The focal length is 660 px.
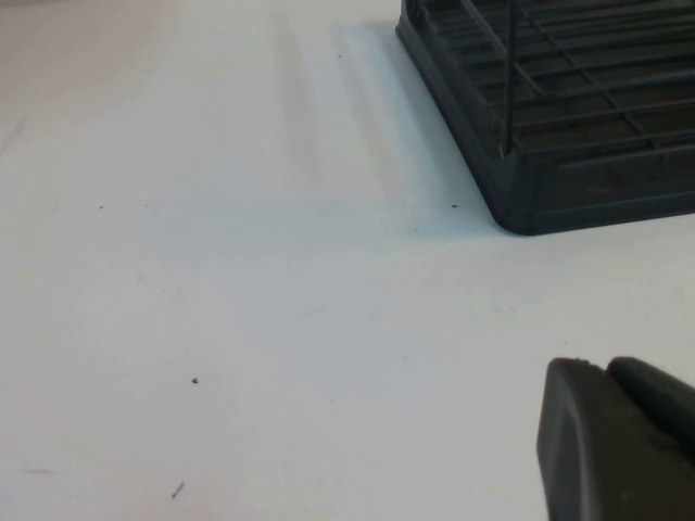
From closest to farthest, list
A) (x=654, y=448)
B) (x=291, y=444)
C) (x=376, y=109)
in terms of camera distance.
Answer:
(x=654, y=448) < (x=291, y=444) < (x=376, y=109)

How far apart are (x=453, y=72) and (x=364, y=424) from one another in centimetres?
25.5

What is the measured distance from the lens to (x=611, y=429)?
9.2 cm

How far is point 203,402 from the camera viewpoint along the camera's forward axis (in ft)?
0.96

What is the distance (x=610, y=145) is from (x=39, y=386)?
12.05 inches

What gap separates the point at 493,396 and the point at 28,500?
0.19 m

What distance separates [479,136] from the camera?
387mm

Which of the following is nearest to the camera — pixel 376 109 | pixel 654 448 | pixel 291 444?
pixel 654 448

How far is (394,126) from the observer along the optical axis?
456 mm

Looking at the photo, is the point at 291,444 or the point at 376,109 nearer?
the point at 291,444

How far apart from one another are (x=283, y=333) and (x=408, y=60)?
30.5 centimetres

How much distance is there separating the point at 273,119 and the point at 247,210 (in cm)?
11.0

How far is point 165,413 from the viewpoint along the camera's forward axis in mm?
292

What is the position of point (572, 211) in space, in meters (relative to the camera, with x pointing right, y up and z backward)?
(0.122, 0.030, -0.346)

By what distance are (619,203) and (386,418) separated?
0.577ft

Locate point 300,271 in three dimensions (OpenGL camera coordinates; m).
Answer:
(-0.022, -0.001, -0.352)

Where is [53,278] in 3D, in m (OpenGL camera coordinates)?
(-0.161, -0.005, -0.372)

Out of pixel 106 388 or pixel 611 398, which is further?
pixel 106 388

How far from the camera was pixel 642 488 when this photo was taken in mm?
79

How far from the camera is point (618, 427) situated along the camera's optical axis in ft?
0.30

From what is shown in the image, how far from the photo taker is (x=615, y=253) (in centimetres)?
33.0

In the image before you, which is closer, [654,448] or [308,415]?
[654,448]

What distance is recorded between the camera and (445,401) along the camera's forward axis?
277 millimetres
